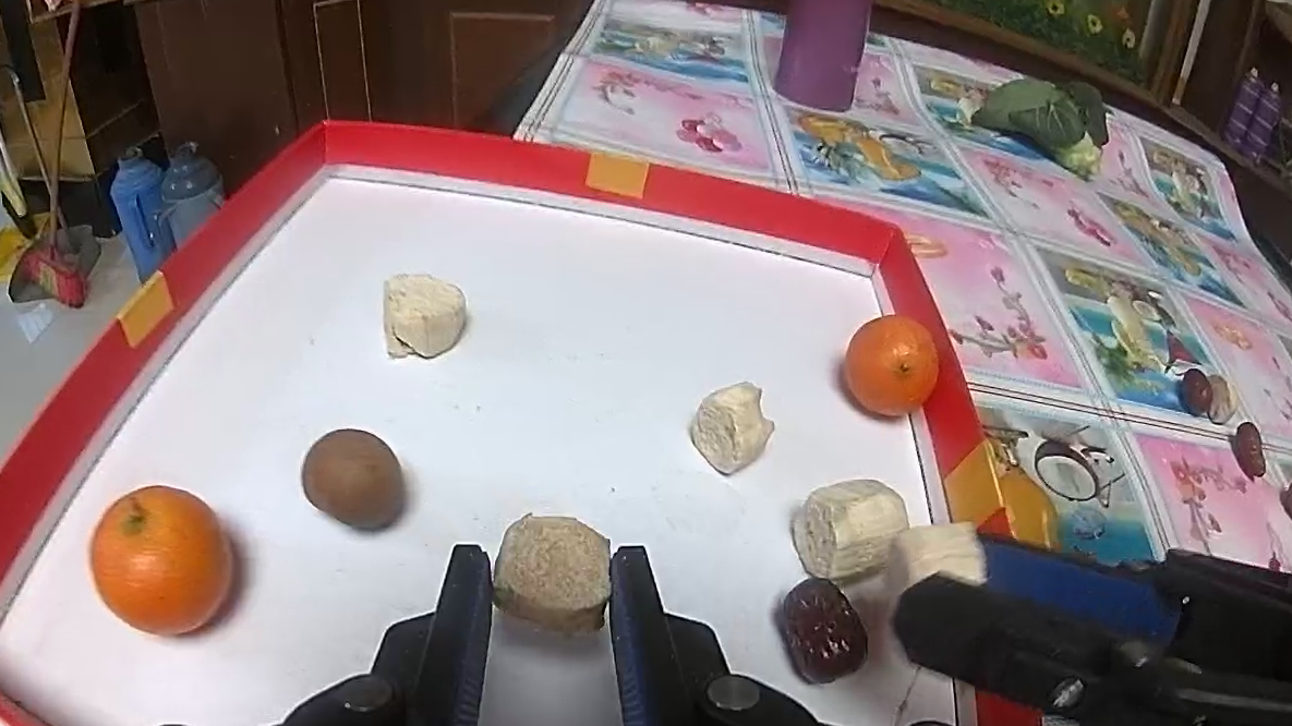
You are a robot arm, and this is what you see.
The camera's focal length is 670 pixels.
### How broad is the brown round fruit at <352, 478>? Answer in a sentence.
I'd say 1.0 inches.

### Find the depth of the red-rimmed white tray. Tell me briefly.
About 9.2 inches from the camera.

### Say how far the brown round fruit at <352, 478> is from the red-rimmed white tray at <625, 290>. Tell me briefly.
Roughly 4.9 inches in a straight line.

